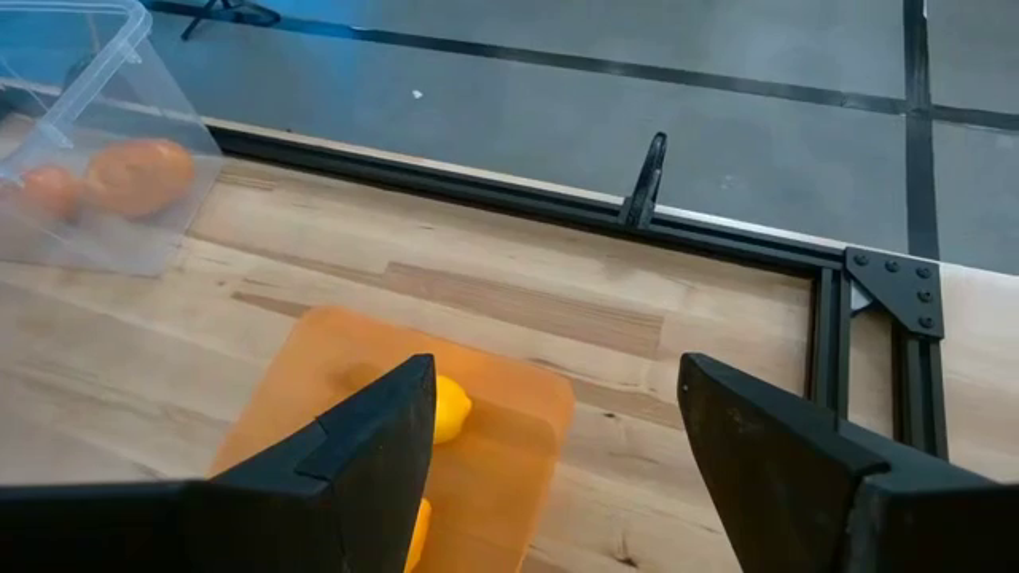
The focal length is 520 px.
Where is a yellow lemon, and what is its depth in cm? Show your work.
Location: (451, 397)
Edges: (451, 437), (454, 382)
Span in the image = sqrt((454 - 451)^2 + (437 - 382)^2) = 55 px
Actual span: about 3.5 cm
Depth = focal length * actual span / span in the image = 520 * 3.5 / 55 = 33.1 cm
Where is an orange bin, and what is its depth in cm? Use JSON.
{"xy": [494, 467], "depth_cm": 34.4}
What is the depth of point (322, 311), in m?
0.40
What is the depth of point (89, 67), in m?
0.35
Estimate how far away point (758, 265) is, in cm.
39.9
